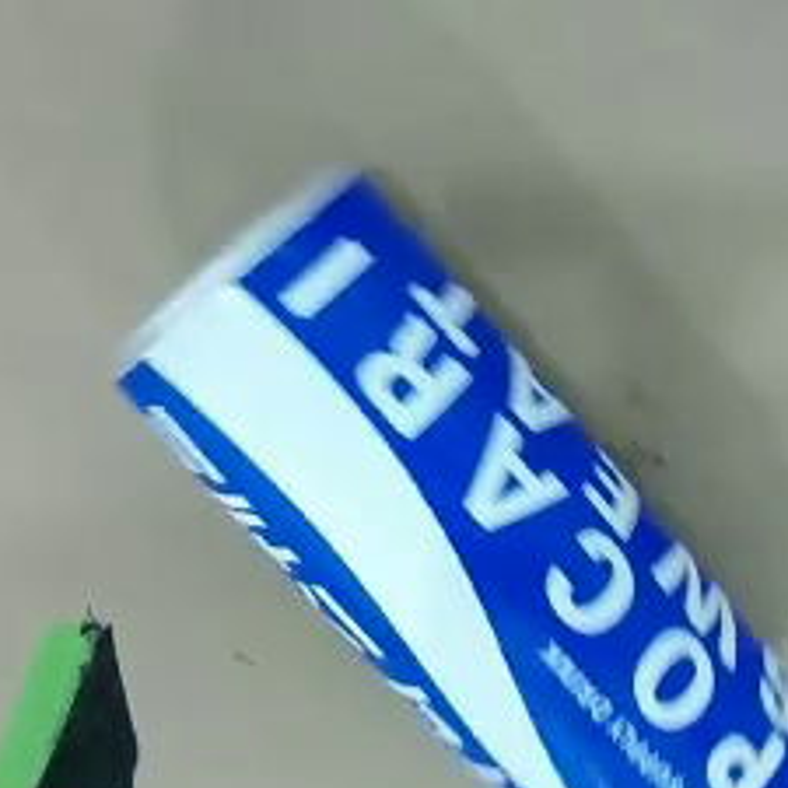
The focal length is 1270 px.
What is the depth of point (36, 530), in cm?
23.2
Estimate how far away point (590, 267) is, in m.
0.22
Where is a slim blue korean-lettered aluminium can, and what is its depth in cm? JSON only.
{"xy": [327, 376], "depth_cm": 17.2}
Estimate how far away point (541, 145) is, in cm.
21.6
